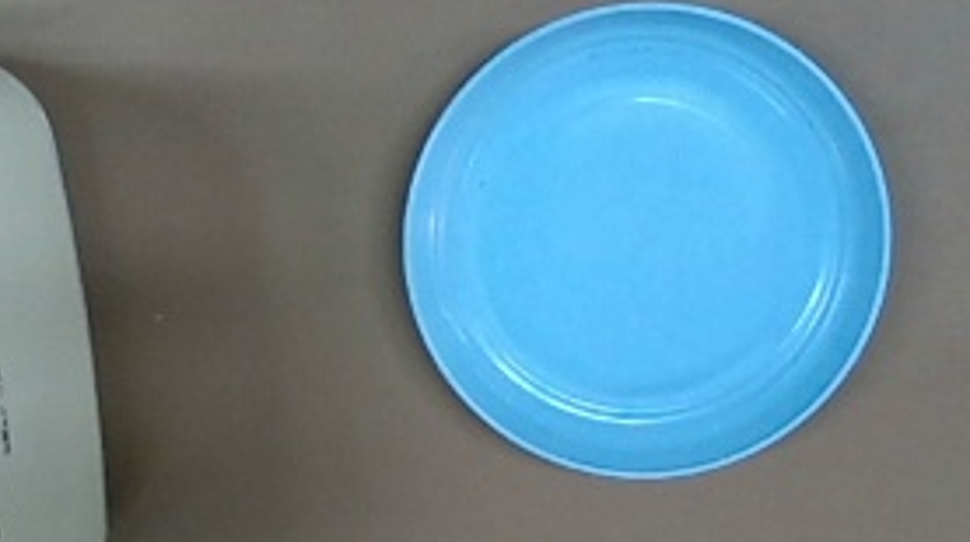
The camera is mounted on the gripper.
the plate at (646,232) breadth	20 cm
